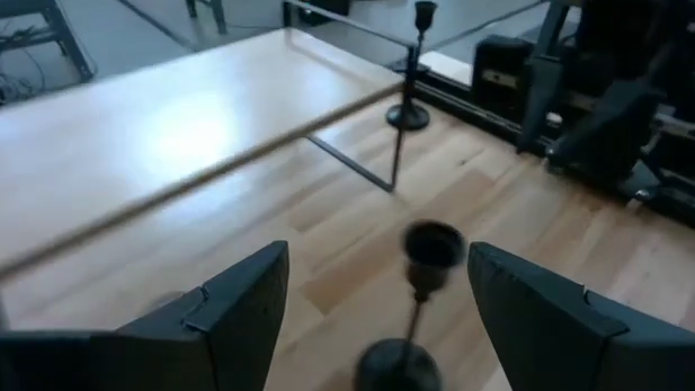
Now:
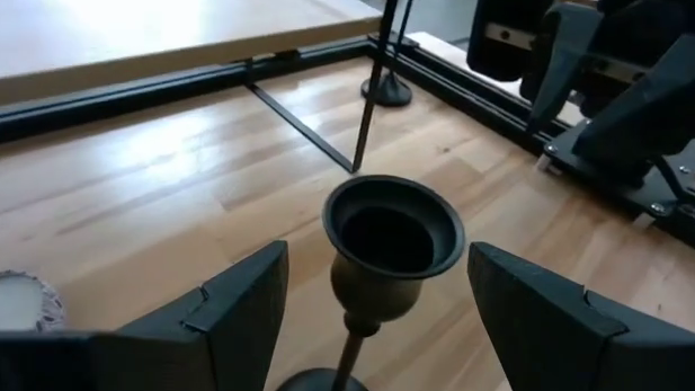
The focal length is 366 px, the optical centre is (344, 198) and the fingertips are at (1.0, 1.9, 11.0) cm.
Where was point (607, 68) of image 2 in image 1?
[573, 99]
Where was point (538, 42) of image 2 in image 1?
[521, 83]
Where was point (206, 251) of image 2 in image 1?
[292, 266]
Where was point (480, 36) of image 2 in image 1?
[478, 79]
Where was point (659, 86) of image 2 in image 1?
[601, 116]
